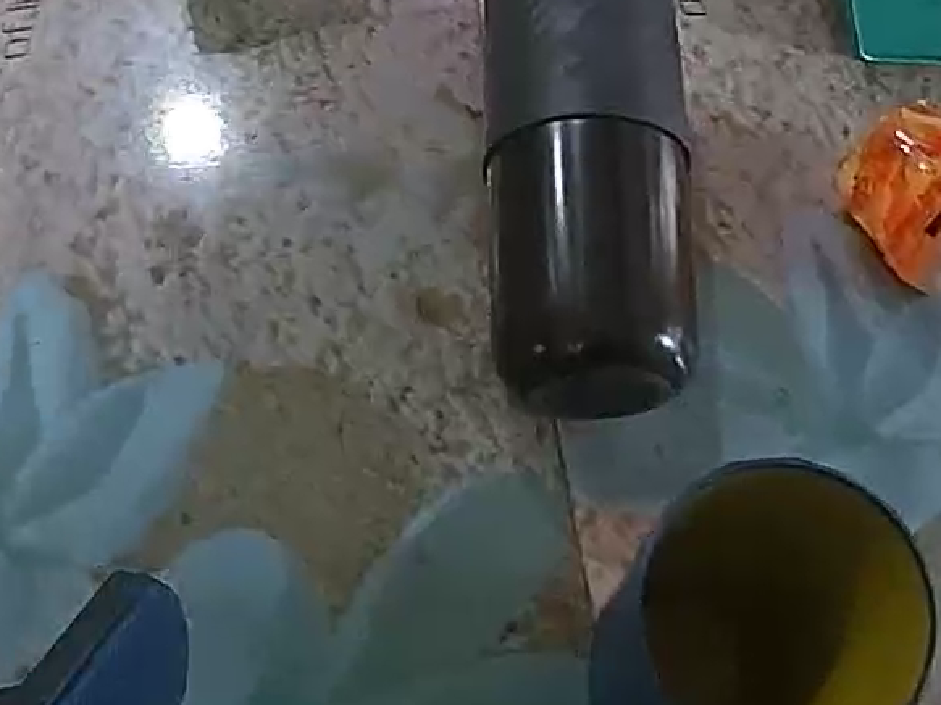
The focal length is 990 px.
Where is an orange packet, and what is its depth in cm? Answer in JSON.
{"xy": [927, 191], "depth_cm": 36.8}
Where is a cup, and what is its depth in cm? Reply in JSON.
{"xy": [765, 623], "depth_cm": 29.7}
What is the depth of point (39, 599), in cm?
28.1
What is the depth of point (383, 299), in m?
0.361
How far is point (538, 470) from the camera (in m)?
0.342
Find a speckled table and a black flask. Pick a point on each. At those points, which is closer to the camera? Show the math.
Speckled table: at (346, 260), depth ≈ 36.5 cm
Black flask: at (581, 163), depth ≈ 32.2 cm
Compare the depths: 32.2 < 36.5
Closer: black flask
